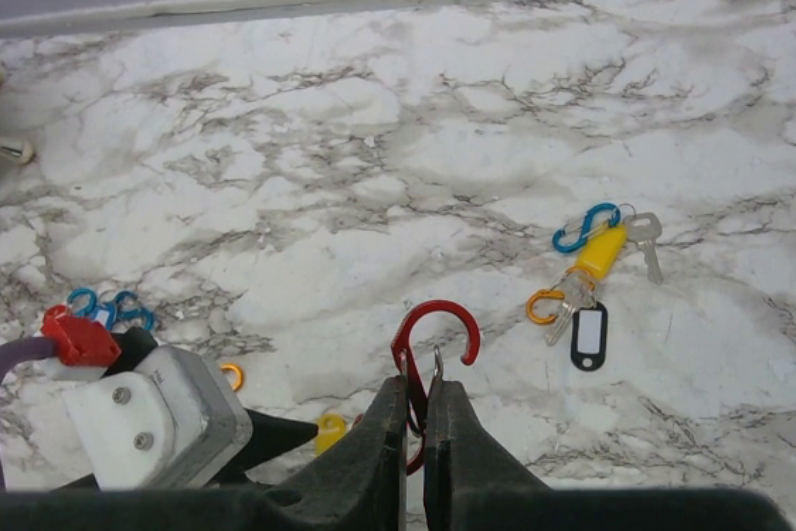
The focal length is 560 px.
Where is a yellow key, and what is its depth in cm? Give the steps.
Pixel: (598, 254)
Edge pixels: (588, 272), (614, 227)
Size in the image = sqrt((614 - 588)^2 + (272 - 227)^2) = 52 px
Actual size ≈ 3.7 cm
Distance = focal length * actual size / size in the image = 560 * 3.7 / 52 = 39.8 cm
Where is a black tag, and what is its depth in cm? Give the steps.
Pixel: (589, 322)
Edge pixels: (587, 370), (590, 309)
Size in the image = sqrt((590 - 587)^2 + (370 - 309)^2) = 61 px
Actual size ≈ 4.1 cm
Distance = focal length * actual size / size in the image = 560 * 4.1 / 61 = 37.6 cm
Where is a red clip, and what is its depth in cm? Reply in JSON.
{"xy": [85, 343], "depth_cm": 18.0}
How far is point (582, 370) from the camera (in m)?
0.36
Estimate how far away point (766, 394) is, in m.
0.33
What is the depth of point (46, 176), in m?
0.52
